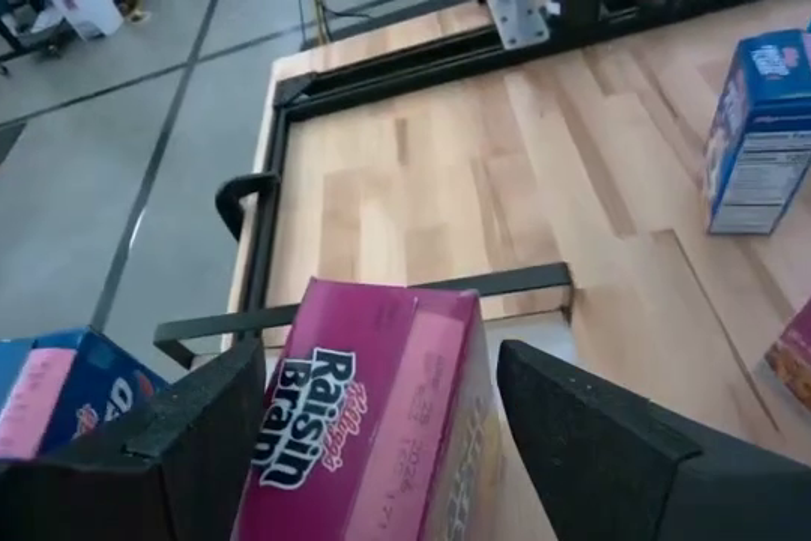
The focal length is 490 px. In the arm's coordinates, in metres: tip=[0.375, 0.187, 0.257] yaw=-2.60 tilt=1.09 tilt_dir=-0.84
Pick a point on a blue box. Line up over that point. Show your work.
Blue box: pixel (20, 398)
Going straight down, the gripper lands at: (384, 360)
Gap right in the picture ≈ -0.093 m
Gap up in the picture ≈ 0.000 m
Picture right, in the arm's axes = (cos(yaw), sin(yaw)) = (cos(-2.60), sin(-2.60)) = (-0.857, -0.516)
Picture up, in the arm's axes = (-sin(yaw), cos(yaw)) = (0.516, -0.857)
Move = gap right × picture right + gap up × picture up = -0.093 × (-0.857, -0.516) + 0.000 × (0.516, -0.857) = (0.080, 0.048) m
Goal = tip + move = (0.375, 0.187) + (0.080, 0.048) = (0.455, 0.235) m
Length of the move = √(0.080² + 0.048²) = 0.093 m
Lined up before the move (within 0.02 m)? 0.093 ≥ 0.02, so no
